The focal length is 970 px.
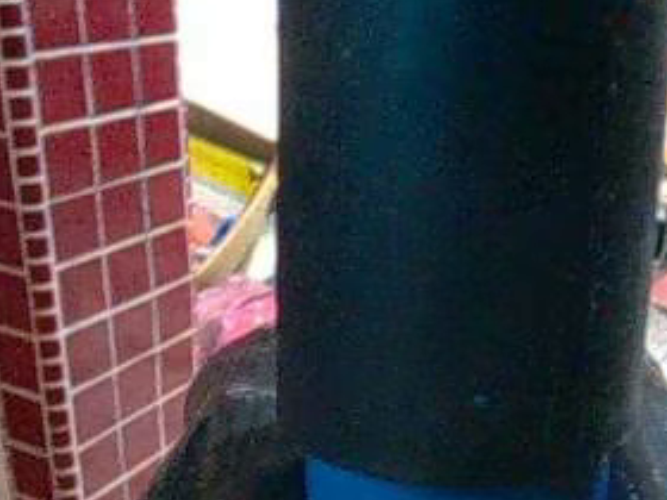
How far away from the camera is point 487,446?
55 mm

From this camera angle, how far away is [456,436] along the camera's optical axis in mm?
55

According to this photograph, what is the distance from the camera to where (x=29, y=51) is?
26.51 inches

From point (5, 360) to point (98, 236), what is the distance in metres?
0.123

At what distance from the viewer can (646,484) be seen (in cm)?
6.2

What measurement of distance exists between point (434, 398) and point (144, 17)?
0.750 metres

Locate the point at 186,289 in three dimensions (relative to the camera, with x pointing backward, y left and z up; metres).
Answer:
(-0.861, 0.129, -0.036)

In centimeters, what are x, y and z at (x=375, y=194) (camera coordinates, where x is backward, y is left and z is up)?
(-5.6, -0.2, 0.3)

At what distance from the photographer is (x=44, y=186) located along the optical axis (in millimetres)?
703

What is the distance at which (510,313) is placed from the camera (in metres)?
0.054

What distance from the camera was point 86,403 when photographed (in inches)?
30.40

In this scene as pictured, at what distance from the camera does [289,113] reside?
0.195 feet

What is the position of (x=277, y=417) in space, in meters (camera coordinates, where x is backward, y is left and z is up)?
(-0.064, 0.004, -0.011)

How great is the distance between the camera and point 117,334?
0.791m
